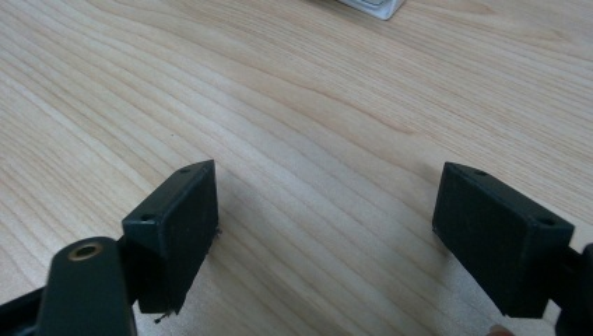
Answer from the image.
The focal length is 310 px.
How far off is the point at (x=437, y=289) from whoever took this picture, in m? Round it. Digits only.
0.09
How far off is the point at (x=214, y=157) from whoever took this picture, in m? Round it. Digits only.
0.12
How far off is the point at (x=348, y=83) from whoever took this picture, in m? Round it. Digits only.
0.13
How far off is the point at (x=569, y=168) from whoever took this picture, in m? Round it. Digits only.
0.11
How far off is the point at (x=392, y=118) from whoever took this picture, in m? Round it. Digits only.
0.12
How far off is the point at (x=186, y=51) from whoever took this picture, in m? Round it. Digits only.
0.14
